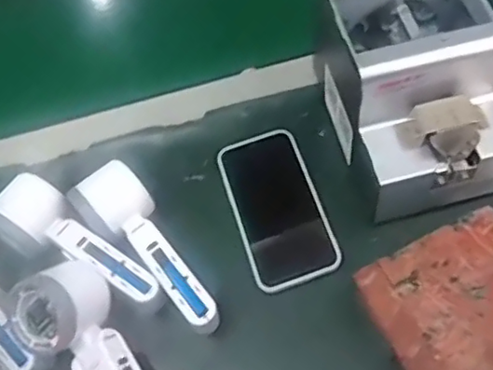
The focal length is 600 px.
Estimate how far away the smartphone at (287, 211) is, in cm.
53.6
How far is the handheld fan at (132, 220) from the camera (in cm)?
49.2
